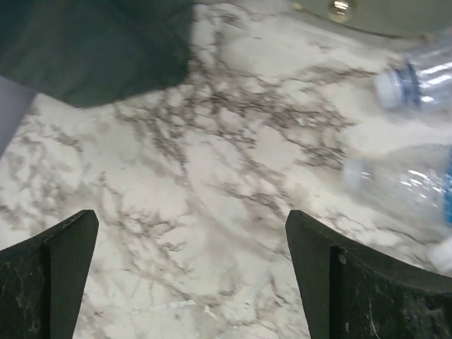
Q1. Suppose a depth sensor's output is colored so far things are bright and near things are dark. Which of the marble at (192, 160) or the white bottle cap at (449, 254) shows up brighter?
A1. the marble

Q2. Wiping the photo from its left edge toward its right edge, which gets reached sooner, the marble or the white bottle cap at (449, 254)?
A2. the marble

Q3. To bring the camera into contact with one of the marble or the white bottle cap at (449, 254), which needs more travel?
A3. the marble

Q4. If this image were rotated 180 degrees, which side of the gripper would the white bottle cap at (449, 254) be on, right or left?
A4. left

